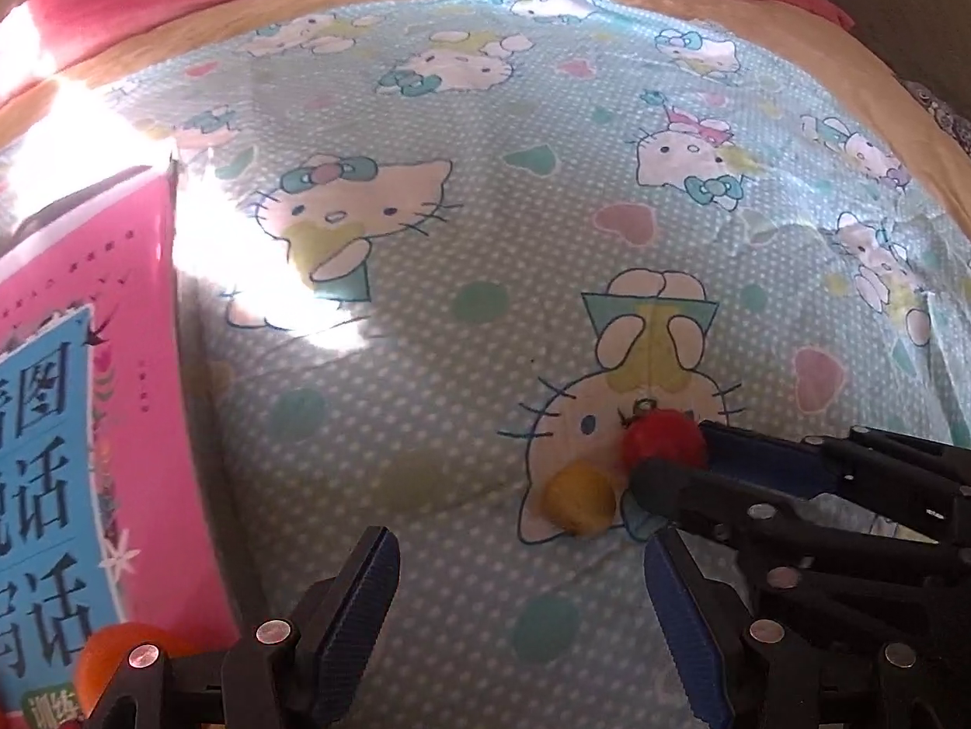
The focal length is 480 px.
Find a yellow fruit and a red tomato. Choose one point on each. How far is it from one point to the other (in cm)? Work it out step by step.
Yellow fruit: at (577, 498), depth ~ 14.9 cm
Red tomato: at (659, 440), depth ~ 15.7 cm
Gap across the image ~ 3.4 cm
Depth gap = 15.7 - 14.9 = 0.8 cm
Total distance = sqrt(gap across the image**2 + depth gap**2) = sqrt(3.4**2 + 0.8**2) = 3.5 cm
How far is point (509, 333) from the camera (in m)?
0.182
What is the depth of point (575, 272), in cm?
20.1
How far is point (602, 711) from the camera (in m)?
0.131
